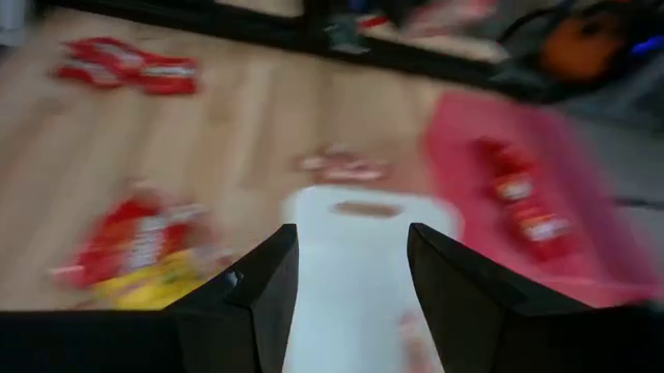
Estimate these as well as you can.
point (147, 175) depth ... 33.1 centimeters
point (495, 90) depth from viewpoint ... 59.2 centimeters
point (641, 103) depth ... 241.4 centimeters
point (156, 97) vs point (630, 110) farther ... point (630, 110)
